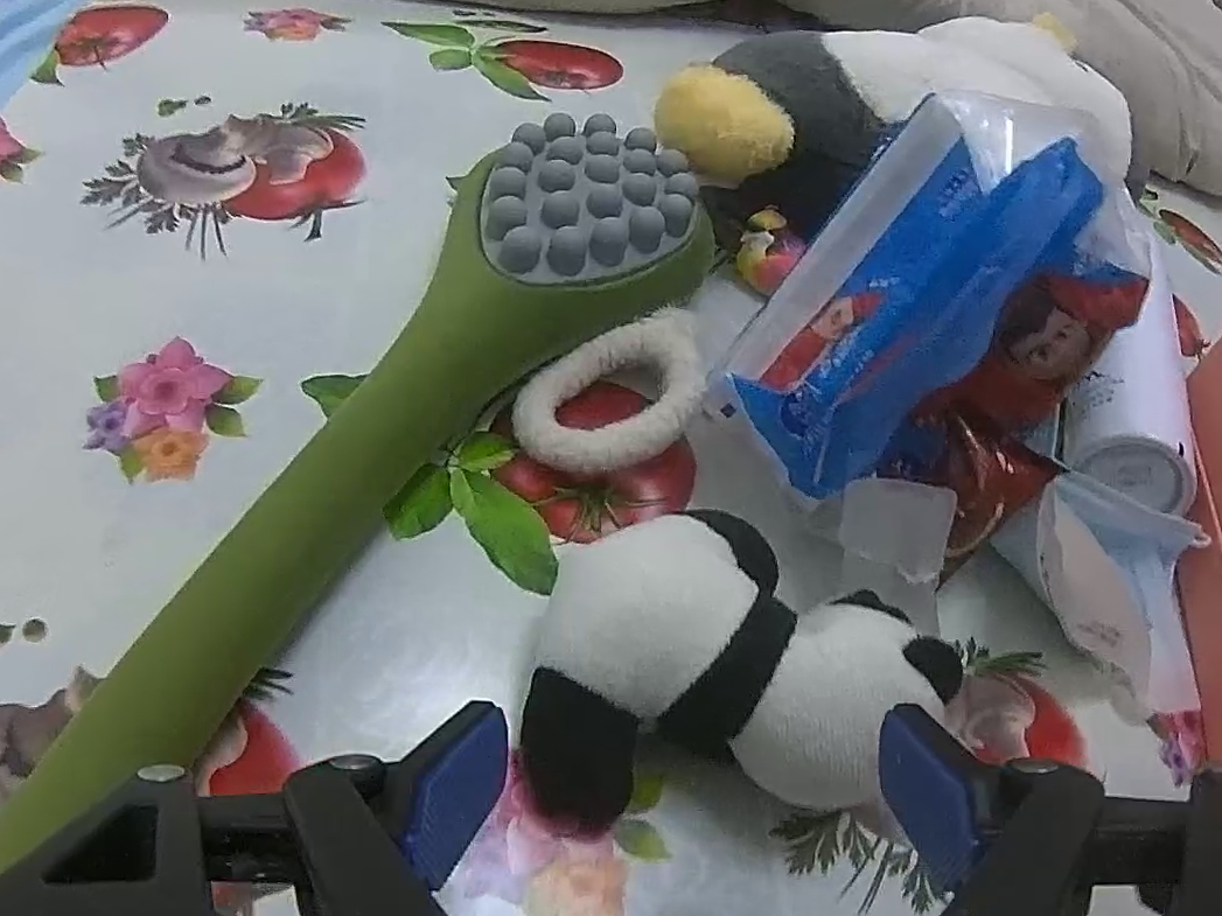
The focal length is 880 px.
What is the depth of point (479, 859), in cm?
20.5
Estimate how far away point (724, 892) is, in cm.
22.1
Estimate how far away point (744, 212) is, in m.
0.347
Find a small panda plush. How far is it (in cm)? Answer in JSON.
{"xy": [669, 630], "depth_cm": 20.5}
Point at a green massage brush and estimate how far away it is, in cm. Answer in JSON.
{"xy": [578, 230], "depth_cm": 28.0}
